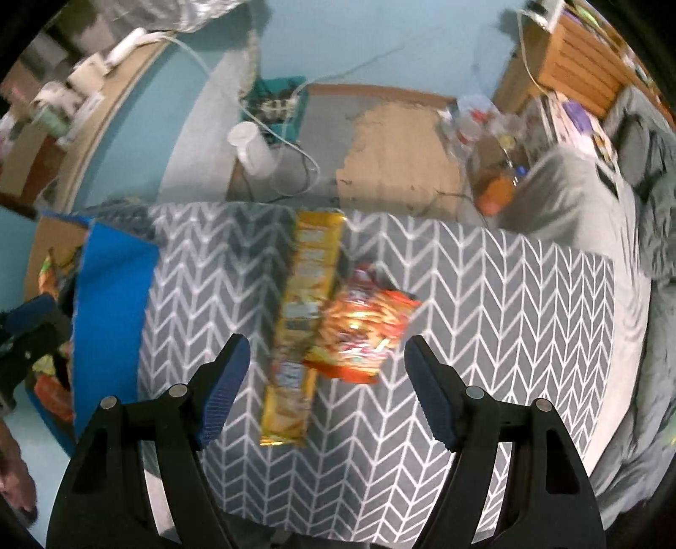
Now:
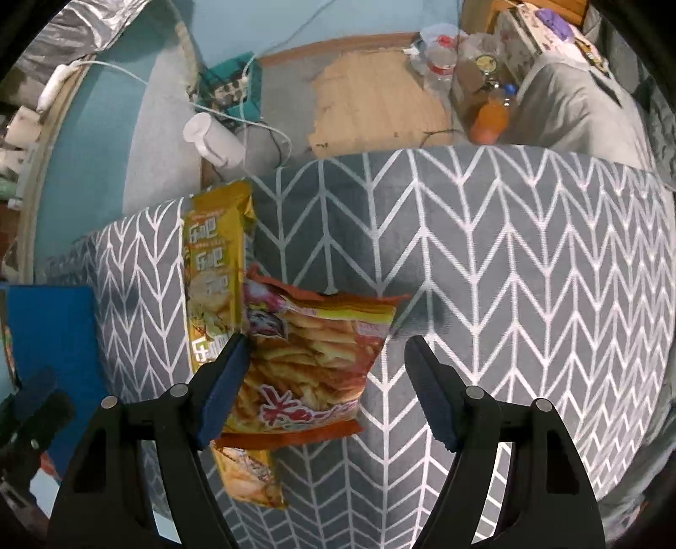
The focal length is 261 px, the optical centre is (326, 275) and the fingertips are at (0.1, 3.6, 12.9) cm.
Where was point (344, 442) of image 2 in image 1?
[356, 422]
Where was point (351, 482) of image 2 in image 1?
[353, 455]
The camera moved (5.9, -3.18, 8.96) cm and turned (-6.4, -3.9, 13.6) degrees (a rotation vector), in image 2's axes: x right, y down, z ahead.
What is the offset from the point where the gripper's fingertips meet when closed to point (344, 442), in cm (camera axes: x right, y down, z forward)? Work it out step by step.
Same point in image 1: (356, 422)
Lens distortion: too large to triangulate
Depth ≈ 14.1 cm
Right of the camera ≈ 1.1 cm
Down from the camera ≈ 10.7 cm
From the fingertips = (right, down, depth) - fingertips = (1.1, 10.7, 14.1) - (0.1, 3.6, 12.9) = (1.0, 7.1, 1.2) cm
Between the fingers? no
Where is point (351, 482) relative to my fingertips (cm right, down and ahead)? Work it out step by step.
Same point in image 1: (353, 455)
Lens distortion: too large to triangulate
Depth ≈ 13.9 cm
Right of the camera ≈ 1.7 cm
Down from the camera ≈ 14.5 cm
From the fingertips = (right, down, depth) - fingertips = (1.7, 14.5, 13.9) - (0.1, 3.6, 12.9) = (1.6, 10.9, 1.0) cm
Between the fingers? no
